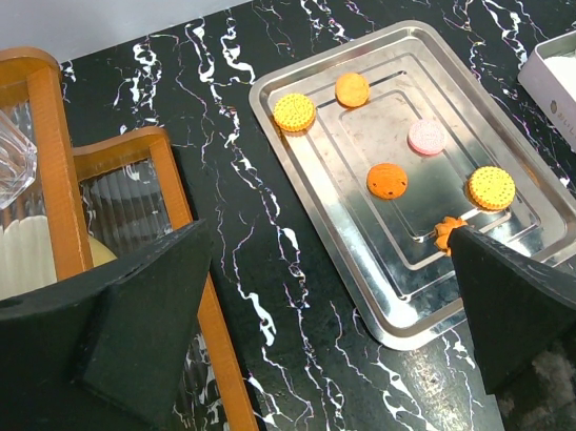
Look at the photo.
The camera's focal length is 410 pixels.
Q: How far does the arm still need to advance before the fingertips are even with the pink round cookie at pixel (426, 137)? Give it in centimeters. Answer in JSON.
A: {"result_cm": 26}
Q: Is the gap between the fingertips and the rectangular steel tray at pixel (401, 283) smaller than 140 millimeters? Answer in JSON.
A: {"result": false}
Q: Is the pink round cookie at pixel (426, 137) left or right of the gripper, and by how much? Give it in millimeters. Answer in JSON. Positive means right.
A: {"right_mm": 102}
